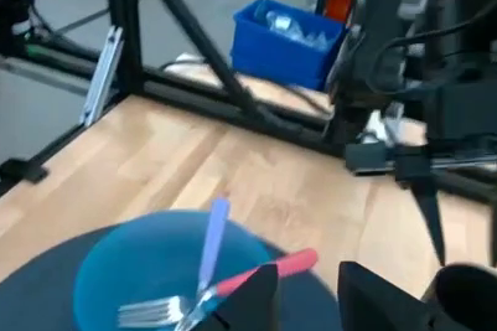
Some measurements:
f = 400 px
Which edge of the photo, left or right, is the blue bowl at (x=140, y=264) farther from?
right
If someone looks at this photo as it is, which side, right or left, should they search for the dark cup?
right
